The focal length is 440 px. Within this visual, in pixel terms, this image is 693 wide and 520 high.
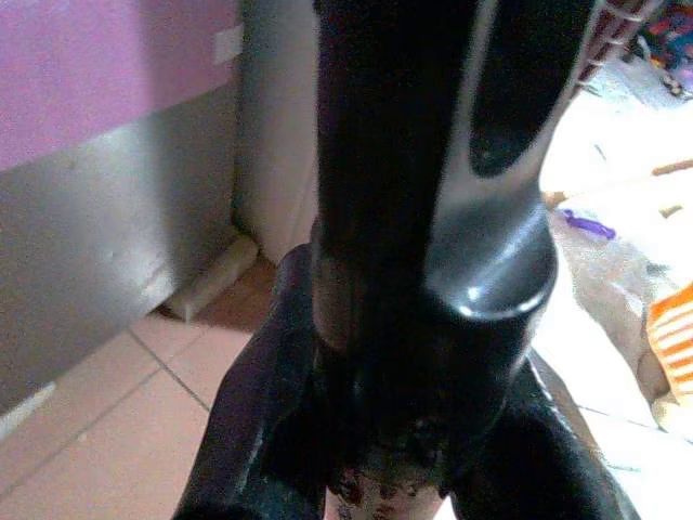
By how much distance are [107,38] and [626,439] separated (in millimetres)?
1130

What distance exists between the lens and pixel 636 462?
90.8cm

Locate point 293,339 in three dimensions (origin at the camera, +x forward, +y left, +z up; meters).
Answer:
(0.064, 0.008, -0.012)

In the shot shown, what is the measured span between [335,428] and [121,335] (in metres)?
0.841

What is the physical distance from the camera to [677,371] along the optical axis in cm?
96.2

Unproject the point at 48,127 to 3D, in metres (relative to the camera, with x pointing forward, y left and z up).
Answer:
(0.374, 0.256, 0.111)

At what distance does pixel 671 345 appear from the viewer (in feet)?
3.207

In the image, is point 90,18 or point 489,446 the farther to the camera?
point 90,18

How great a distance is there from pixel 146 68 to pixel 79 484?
2.003ft

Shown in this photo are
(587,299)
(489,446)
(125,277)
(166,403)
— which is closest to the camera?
(489,446)

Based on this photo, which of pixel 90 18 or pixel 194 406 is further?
pixel 194 406

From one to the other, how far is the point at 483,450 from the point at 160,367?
32.14 inches

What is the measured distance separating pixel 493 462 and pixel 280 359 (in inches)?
1.27

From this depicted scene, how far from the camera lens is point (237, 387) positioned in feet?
0.201

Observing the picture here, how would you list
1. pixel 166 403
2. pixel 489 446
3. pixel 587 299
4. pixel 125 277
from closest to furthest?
1. pixel 489 446
2. pixel 125 277
3. pixel 166 403
4. pixel 587 299

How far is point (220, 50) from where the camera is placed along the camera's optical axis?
1.620 ft

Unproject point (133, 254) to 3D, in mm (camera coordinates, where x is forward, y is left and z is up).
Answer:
(601, 294, 5)

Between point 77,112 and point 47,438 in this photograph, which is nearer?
point 77,112

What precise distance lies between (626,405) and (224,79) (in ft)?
3.463

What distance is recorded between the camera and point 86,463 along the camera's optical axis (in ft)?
2.214

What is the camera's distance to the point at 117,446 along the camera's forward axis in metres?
0.698

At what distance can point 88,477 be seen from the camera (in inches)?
26.26

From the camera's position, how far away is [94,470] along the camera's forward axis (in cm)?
67.3
